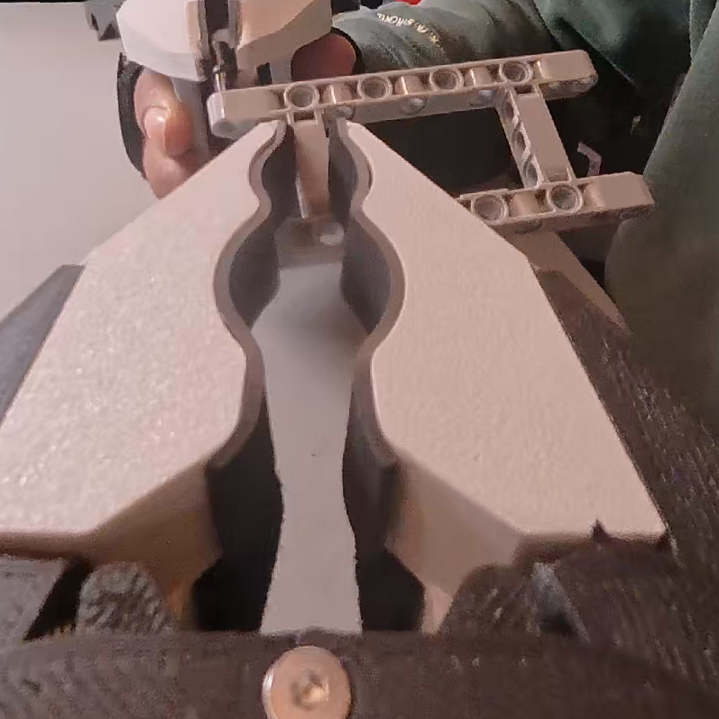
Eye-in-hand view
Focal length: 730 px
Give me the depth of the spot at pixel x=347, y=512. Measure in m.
around 0.256 m

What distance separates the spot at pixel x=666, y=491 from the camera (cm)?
around 7.5 cm

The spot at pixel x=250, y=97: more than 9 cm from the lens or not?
yes

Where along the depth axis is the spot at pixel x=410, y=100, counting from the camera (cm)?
around 14.8 cm

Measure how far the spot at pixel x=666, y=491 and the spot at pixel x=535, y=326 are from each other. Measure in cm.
around 2.3 cm

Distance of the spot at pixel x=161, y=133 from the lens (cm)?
around 19.1 cm

